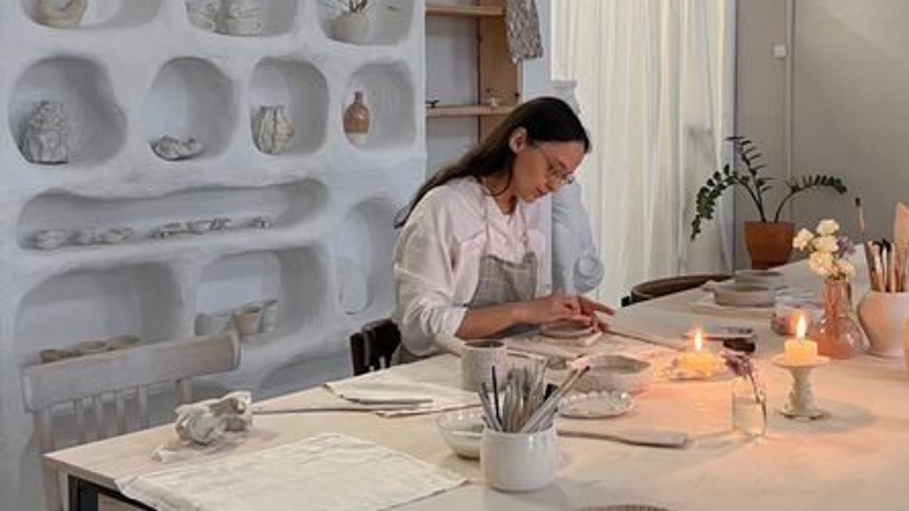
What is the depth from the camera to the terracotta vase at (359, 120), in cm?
428.1
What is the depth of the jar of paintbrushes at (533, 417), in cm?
158.9
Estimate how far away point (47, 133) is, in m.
3.32
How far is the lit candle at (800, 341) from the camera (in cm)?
193.1
